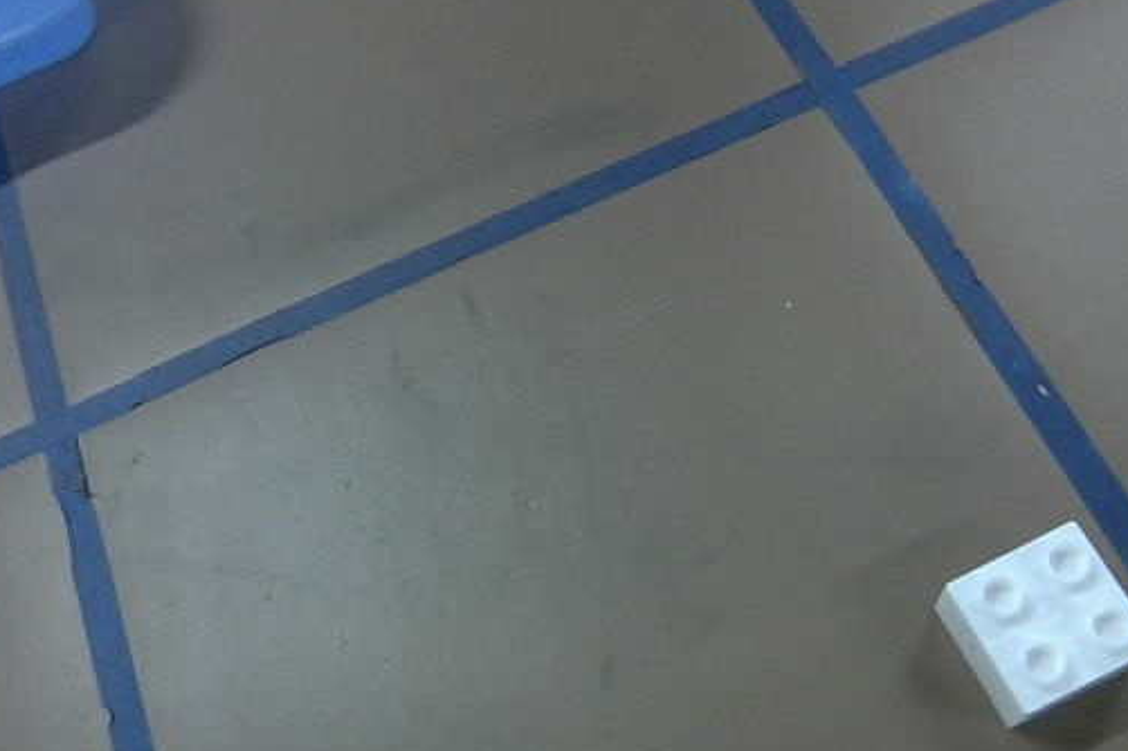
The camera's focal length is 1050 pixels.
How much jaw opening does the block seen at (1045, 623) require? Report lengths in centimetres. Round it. 3
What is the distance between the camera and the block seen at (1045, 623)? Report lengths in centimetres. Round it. 22
